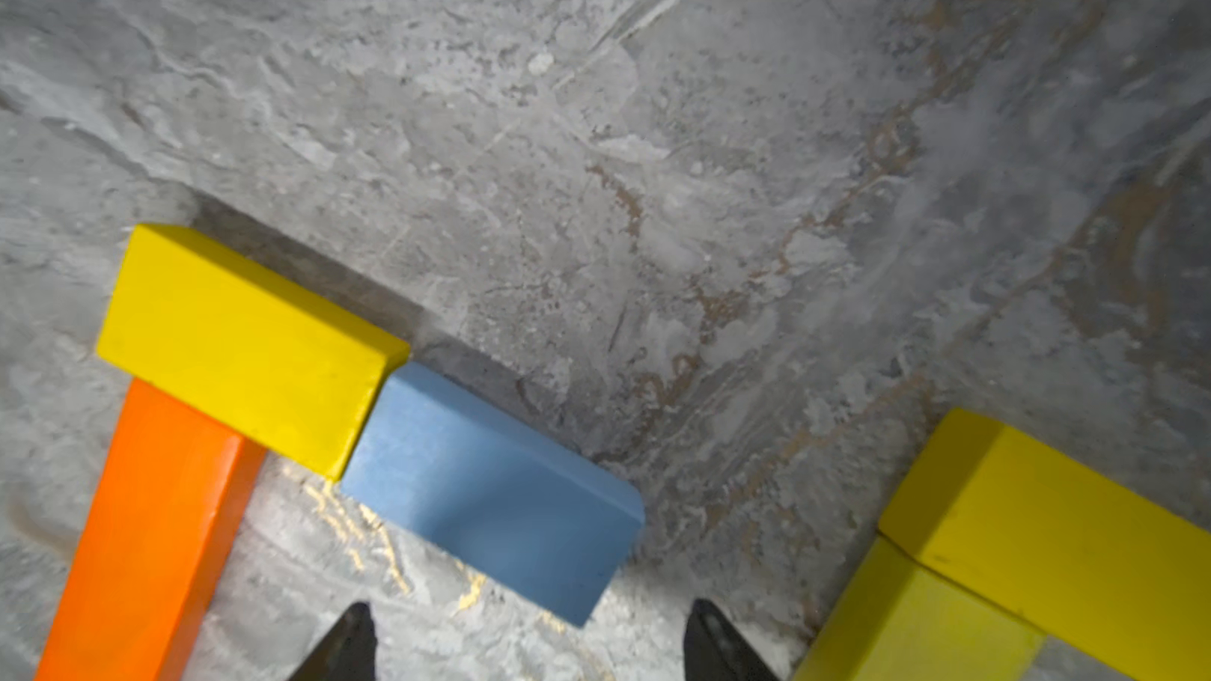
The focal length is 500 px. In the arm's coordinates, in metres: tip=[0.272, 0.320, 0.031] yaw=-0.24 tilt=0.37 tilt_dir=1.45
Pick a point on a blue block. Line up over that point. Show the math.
Blue block: pixel (491, 489)
Where the gripper would land: (539, 594)
Error right in the picture ≈ -0.010 m
Error up in the picture ≈ 0.021 m
Picture right, in the arm's axes = (cos(yaw), sin(yaw)) = (cos(-0.24), sin(-0.24)) = (0.971, -0.238)
Picture up, in the arm's axes = (-sin(yaw), cos(yaw)) = (0.238, 0.971)
Move = error right × picture right + error up × picture up = -0.010 × (0.971, -0.238) + 0.021 × (0.238, 0.971) = (-0.005, 0.023) m
Target = tip + move = (0.272, 0.320) + (-0.005, 0.023) = (0.267, 0.343) m
Length of the move = √((-0.005)² + 0.023²) = 0.024 m
Lined up before the move (within 0.02 m)? 0.024 ≥ 0.02, so no
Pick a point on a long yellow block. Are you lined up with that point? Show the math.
Long yellow block: pixel (910, 669)
Where the gripper would land: (539, 594)
Error right in the picture ≈ 0.076 m
Error up in the picture ≈ -0.011 m
Picture right, in the arm's axes = (cos(yaw), sin(yaw)) = (cos(-0.24), sin(-0.24)) = (0.971, -0.238)
Picture up, in the arm's axes = (-sin(yaw), cos(yaw)) = (0.238, 0.971)
Move = error right × picture right + error up × picture up = 0.076 × (0.971, -0.238) + (-0.011) × (0.238, 0.971) = (0.071, -0.029) m
Target = tip + move = (0.272, 0.320) + (0.071, -0.029) = (0.343, 0.291) m
Length of the move = √(0.071² + (-0.029)²) = 0.077 m
Lined up (within 0.02 m)? 0.077 ≥ 0.02, so no
